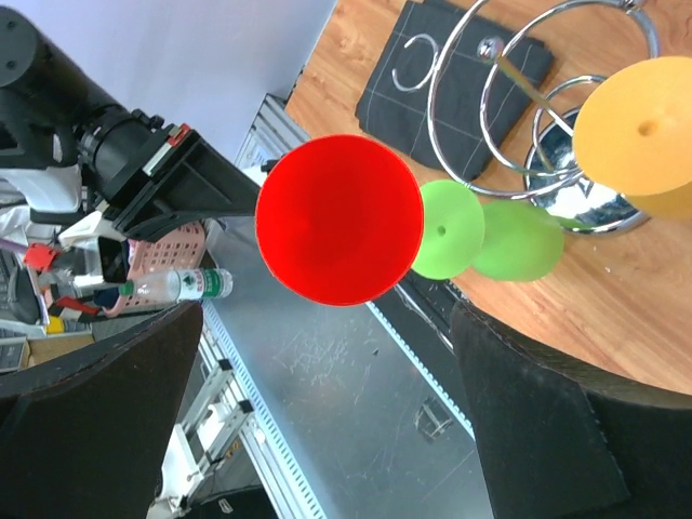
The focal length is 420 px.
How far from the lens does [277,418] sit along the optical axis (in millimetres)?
809

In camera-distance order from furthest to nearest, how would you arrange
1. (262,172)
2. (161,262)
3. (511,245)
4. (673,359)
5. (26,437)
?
(161,262)
(262,172)
(673,359)
(511,245)
(26,437)

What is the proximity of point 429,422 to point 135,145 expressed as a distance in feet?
1.63

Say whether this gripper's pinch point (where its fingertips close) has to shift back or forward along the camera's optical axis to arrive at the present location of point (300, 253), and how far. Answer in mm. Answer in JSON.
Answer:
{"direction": "forward", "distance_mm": 58}

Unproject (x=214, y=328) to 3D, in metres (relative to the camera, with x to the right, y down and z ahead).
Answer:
(-0.296, 0.165, 0.971)

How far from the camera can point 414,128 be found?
0.59 meters

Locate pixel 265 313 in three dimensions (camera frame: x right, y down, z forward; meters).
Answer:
(-0.155, 0.113, 0.846)

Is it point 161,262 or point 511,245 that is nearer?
point 511,245

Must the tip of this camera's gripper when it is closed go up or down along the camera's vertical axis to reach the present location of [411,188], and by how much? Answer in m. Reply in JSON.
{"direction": "up", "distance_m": 0.052}

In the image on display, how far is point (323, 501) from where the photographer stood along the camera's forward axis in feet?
2.35

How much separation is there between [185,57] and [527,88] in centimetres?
65.4

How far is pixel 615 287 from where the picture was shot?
1.456 ft

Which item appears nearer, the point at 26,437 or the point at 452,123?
the point at 26,437

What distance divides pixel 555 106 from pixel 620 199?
138 millimetres

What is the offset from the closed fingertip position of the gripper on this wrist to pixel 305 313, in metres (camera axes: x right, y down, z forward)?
(-0.061, 0.083, 0.616)

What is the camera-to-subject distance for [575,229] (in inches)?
17.97

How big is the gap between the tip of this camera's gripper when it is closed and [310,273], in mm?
59

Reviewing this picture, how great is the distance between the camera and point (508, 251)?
1.220ft

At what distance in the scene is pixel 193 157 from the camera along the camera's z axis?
0.34 meters

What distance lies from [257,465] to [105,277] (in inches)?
25.18

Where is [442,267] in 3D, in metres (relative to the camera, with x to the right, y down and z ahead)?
(0.075, 0.008, 0.315)

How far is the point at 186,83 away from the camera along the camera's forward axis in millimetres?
767

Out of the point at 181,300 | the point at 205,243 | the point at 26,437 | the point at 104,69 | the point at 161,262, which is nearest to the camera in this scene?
the point at 26,437

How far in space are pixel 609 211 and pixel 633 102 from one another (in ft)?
0.76

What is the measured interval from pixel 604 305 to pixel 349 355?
0.38 metres

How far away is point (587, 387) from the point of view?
0.241 feet

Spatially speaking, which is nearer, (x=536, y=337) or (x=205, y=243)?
(x=536, y=337)
